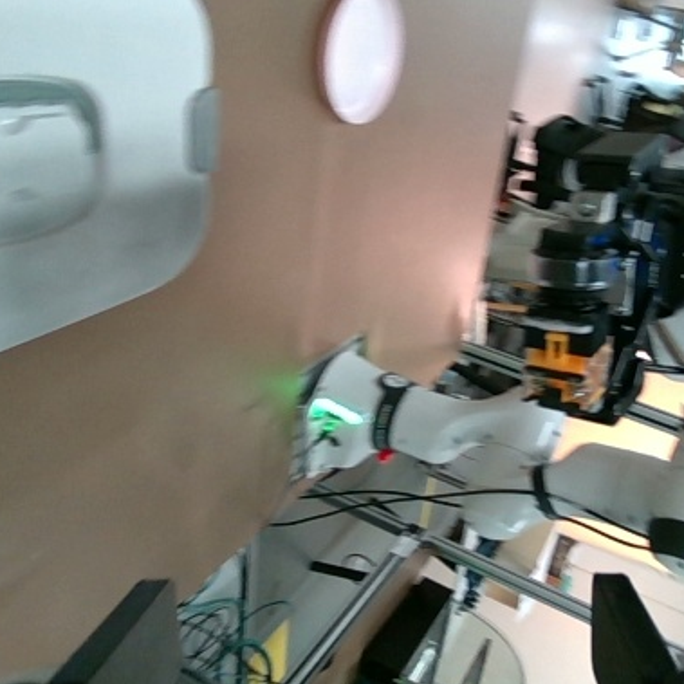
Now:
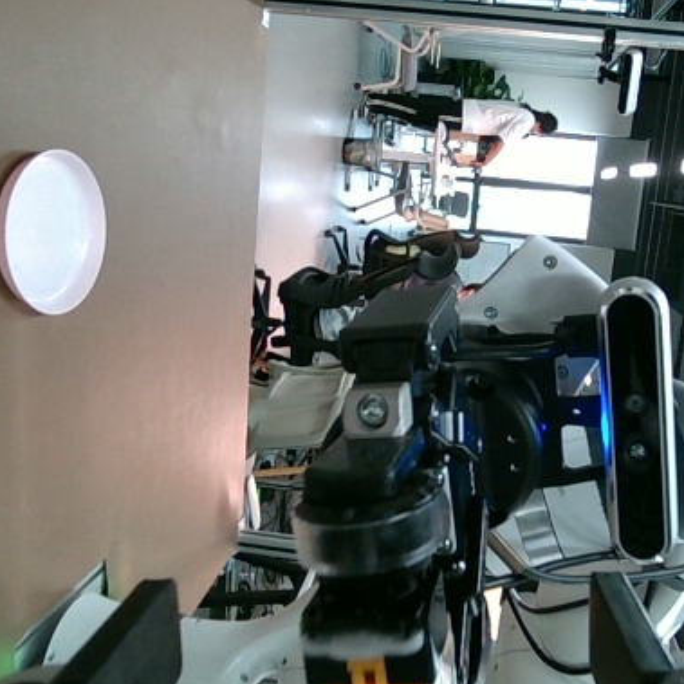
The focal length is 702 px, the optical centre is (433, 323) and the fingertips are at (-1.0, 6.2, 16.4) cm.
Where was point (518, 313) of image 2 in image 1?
out of view
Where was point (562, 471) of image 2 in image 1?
out of view
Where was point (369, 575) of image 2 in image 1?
[567, 289]
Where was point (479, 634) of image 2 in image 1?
[632, 374]
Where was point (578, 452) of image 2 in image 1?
out of view
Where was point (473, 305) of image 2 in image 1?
out of view
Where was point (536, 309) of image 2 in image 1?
out of view
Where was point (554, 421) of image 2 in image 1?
out of view
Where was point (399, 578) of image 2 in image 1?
[582, 296]
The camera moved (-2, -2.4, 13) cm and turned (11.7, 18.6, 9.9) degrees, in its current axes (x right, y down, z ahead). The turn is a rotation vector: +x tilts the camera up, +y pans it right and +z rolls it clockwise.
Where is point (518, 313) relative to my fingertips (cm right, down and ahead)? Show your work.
Match in image 1: out of view, so can't triangulate
Depth ≈ 30.3 cm
Right of the camera = (x - centre x) * depth / focal length = (518 - 433) * 30.3 / 702 = 3.7 cm
Down from the camera = (y - centre y) * depth / focal length = (313 - 323) * 30.3 / 702 = -0.4 cm
Offset = (right, down, depth) - fingertips = (3.7, -0.4, 30.3) - (-1.0, 6.2, 16.4) = (4.7, -6.6, 13.9) cm
Between the fingers? no
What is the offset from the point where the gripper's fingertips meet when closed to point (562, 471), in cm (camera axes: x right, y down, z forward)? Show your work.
Match in image 1: out of view, so can't triangulate
Depth ≈ 29.5 cm
Right of the camera = (x - centre x) * depth / focal length = (562 - 433) * 29.5 / 702 = 5.4 cm
Down from the camera = (y - centre y) * depth / focal length = (471 - 323) * 29.5 / 702 = 6.2 cm
Offset = (right, down, depth) - fingertips = (5.4, 6.2, 29.5) - (-1.0, 6.2, 16.4) = (6.4, 0.0, 13.1) cm
Between the fingers? no
